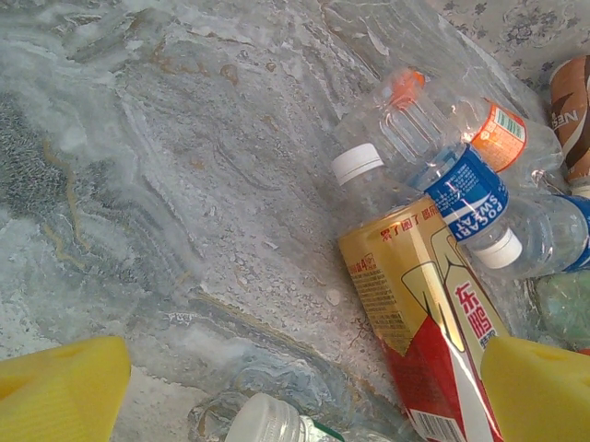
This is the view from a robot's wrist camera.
> Filling the blank in 'the gold-and-red bottle at (419, 305) is to the ___ of the white cap at (268, 419)', which word makes it false, left or right?
Options: right | left
left
> If a scanner read this picture from top to bottom, which of the gold-and-red bottle at (419, 305) or the orange-labelled bottle at (498, 133) would get scanned last?
Options: the gold-and-red bottle | the orange-labelled bottle
the gold-and-red bottle
> If a sheet were pulled sideways across the picture so it covered the orange-labelled bottle at (498, 133) before the white cap at (268, 419), which side would it come from, left or right?
Options: left | right
right
> Suppose a check flags an error unless the gold-and-red bottle at (419, 305) sits left of the gripper from the camera's view. Would the check pass?
Options: yes | no
no
